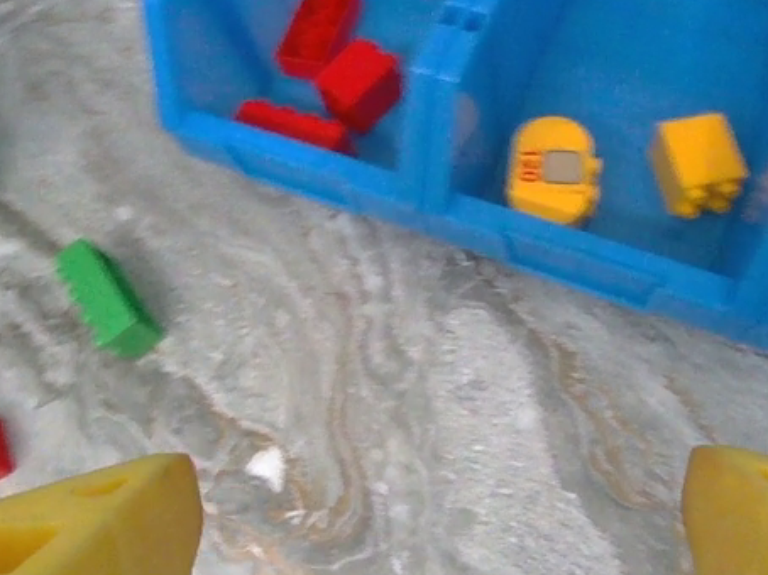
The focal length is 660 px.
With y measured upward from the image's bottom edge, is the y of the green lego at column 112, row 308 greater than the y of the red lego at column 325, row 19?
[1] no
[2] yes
1
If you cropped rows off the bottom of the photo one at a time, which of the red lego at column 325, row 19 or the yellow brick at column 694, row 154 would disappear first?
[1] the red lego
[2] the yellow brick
2
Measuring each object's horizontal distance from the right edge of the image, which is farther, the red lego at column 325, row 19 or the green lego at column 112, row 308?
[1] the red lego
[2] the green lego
2
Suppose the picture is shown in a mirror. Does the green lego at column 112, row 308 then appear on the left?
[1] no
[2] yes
1
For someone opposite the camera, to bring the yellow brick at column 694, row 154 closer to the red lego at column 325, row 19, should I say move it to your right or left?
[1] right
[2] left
1
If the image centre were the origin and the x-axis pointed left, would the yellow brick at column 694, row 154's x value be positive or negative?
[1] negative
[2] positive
1
